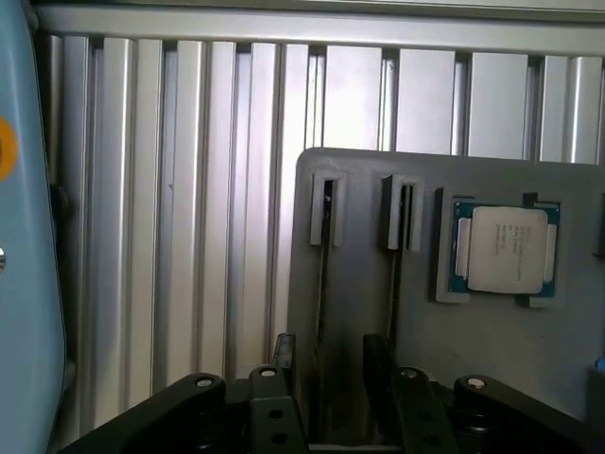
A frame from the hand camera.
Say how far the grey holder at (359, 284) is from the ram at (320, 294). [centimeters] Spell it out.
Two centimetres.

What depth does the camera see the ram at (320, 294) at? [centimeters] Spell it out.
Twenty centimetres.

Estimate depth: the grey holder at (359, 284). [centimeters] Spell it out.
Twenty centimetres.

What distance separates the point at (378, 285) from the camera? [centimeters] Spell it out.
Nineteen centimetres.

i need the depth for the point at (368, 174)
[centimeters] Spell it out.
Nineteen centimetres.

